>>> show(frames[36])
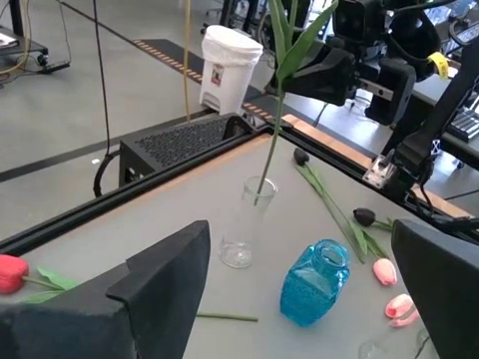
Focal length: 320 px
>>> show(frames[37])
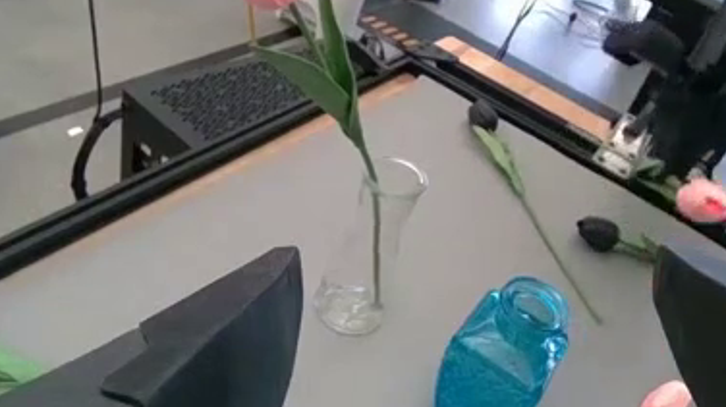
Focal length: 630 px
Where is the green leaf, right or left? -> Left
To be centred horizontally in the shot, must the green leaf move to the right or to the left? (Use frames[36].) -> Right
